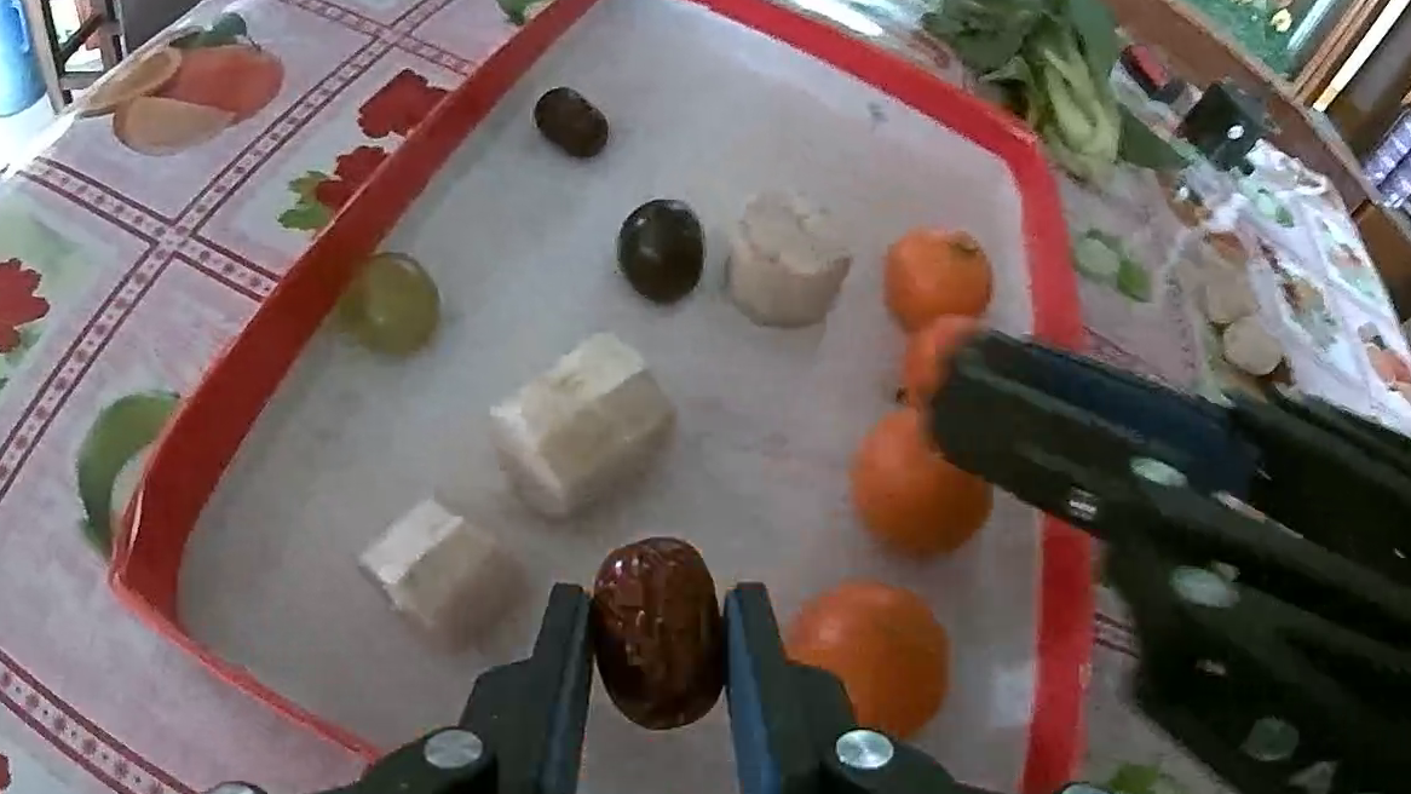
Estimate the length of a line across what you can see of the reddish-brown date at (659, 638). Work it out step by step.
True size ≈ 3.2 cm
Edges: (635, 541), (681, 727)
Apparent size = √((681 - 635)² + (727 - 541)²) = 192 px
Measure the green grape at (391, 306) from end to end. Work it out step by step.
True size ≈ 2.4 cm
Edges: (367, 350), (417, 263)
Apparent size = √((417 - 367)² + (350 - 263)²) = 100 px
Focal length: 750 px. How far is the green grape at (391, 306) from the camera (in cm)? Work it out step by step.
Distance = focal length · true size / apparent size = 750 · 2.4 / 100 = 18.0 cm
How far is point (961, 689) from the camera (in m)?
0.17
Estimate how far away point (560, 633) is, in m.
0.10
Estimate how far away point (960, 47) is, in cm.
36.3
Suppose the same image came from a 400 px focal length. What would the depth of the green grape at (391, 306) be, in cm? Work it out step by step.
Distance = focal length · true size / apparent size = 400 · 2.4 / 100 = 9.6 cm
